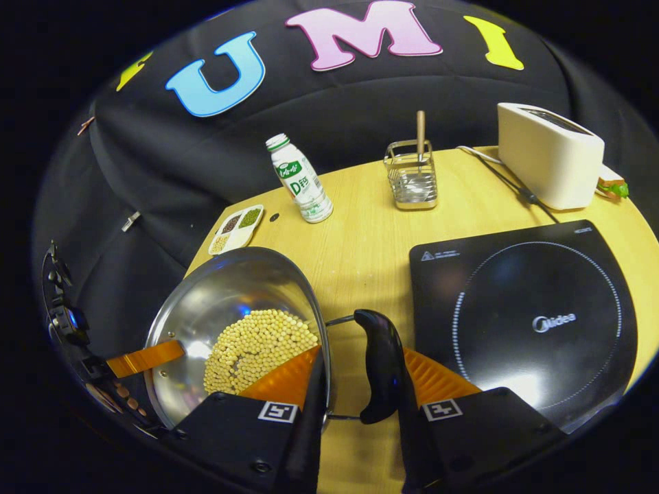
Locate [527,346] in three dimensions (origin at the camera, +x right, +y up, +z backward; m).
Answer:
(0.165, -0.098, -0.110)

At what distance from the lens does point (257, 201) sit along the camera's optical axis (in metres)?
0.649

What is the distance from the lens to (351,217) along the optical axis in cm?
40.9

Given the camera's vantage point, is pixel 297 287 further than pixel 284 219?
No

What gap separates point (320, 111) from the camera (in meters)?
0.509

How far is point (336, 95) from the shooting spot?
1.531ft

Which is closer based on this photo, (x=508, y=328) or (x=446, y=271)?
(x=508, y=328)

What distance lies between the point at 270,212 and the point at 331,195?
17.4cm

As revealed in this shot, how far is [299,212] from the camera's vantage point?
0.498 m

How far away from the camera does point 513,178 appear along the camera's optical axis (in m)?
0.299

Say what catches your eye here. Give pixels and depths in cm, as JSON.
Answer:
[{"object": "cooktop", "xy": [520, 315], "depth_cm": 13.2}]

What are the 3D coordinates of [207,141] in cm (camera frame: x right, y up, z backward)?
(-41.6, 39.2, -56.7)

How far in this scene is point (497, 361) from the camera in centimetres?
11.9

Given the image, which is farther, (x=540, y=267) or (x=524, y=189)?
(x=524, y=189)

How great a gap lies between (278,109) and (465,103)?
543 mm

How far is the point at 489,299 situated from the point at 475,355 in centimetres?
6.3

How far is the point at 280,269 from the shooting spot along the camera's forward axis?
7.94 inches

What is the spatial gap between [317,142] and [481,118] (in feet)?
1.710
